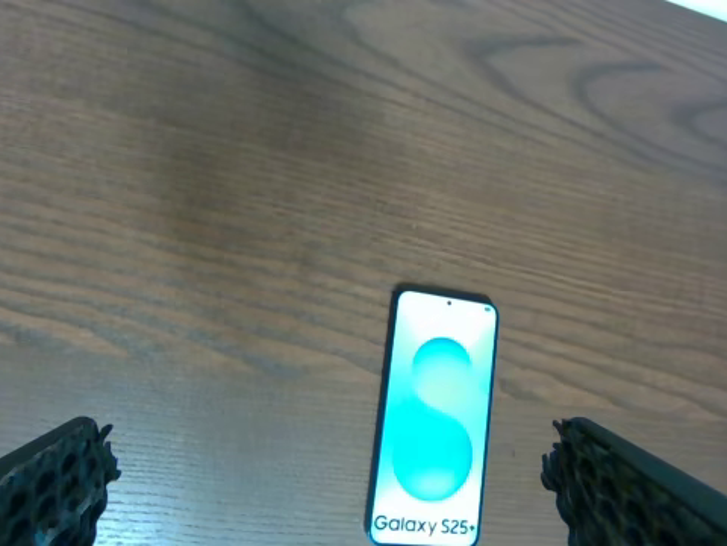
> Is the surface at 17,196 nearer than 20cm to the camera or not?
No
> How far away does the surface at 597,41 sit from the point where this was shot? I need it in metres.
It's about 0.413m away.
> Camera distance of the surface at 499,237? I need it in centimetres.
About 35.8cm.
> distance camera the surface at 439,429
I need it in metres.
The surface at 439,429 sits about 0.314m away.
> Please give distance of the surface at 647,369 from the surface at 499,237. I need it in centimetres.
It comes to 15.6cm.
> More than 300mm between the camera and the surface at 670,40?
Yes
